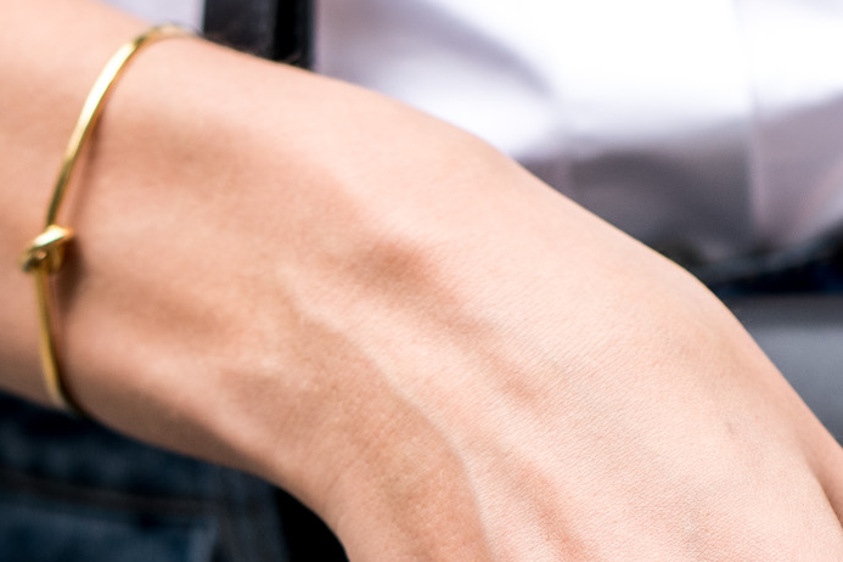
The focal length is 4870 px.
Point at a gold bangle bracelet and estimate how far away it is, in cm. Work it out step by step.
Position in the image: (54, 225)
Endpoints: (44, 387), (124, 37)
Apparent size = √((124 - 44)² + (387 - 37)²) = 359 px
Actual size ≈ 5.1 cm
Distance = focal length · actual size / apparent size = 4870 · 5.1 / 359 = 69.2 cm
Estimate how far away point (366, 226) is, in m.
0.66
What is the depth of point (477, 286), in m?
0.66
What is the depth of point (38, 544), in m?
0.77
